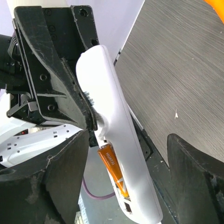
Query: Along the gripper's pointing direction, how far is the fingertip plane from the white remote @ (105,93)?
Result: About 2cm along the axis.
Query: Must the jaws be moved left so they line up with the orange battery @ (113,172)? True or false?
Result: True.
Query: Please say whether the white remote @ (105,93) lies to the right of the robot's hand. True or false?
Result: False.
